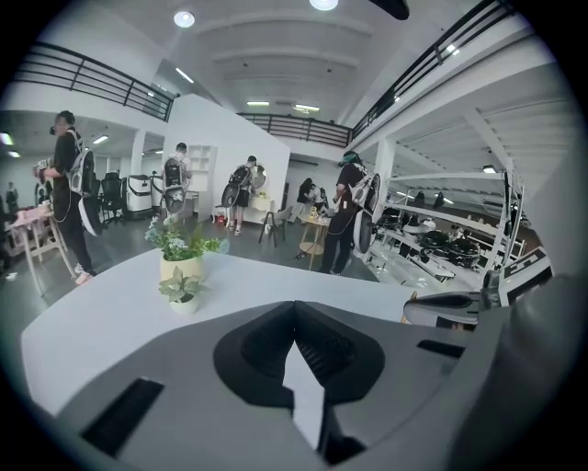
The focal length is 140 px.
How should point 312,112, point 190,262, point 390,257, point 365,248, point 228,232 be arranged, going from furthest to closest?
1. point 312,112
2. point 228,232
3. point 390,257
4. point 365,248
5. point 190,262

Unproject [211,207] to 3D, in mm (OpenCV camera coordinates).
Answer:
(-2296, -712, 3628)

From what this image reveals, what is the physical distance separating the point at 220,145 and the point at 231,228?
2.321m

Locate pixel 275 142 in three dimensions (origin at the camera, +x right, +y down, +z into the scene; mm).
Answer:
(-447, -2360, 3260)

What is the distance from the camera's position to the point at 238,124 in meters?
3.060

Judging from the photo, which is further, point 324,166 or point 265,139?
point 324,166

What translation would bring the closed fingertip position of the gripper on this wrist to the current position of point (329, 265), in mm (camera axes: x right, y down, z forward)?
(471, 374, 1630)

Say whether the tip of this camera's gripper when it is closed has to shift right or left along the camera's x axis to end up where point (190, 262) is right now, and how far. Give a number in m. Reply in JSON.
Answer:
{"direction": "left", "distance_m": 0.262}

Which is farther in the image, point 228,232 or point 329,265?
point 228,232

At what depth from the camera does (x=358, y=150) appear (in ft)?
11.677

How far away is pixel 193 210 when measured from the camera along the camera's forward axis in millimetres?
3631

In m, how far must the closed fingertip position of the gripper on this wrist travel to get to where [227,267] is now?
0.396

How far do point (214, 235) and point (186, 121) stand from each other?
12.111 ft

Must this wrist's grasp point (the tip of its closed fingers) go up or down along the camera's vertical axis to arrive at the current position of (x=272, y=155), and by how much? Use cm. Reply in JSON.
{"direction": "up", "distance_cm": 204.8}

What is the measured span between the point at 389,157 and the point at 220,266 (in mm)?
3316

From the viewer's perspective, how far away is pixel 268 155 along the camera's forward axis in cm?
334.3

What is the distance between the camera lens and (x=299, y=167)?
18.635 feet

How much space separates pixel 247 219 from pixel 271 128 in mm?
3852

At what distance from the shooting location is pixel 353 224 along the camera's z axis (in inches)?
60.06

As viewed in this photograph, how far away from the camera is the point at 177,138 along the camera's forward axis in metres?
3.033

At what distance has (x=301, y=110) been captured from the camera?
661.3cm

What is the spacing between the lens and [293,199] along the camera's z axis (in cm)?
602.3

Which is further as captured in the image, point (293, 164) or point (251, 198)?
point (293, 164)

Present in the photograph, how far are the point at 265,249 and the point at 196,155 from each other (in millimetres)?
3339

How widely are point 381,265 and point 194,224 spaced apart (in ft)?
16.063

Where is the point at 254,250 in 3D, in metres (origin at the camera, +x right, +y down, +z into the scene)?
(-0.686, 0.329, 2.437)

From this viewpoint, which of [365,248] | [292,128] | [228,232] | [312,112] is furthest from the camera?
[312,112]
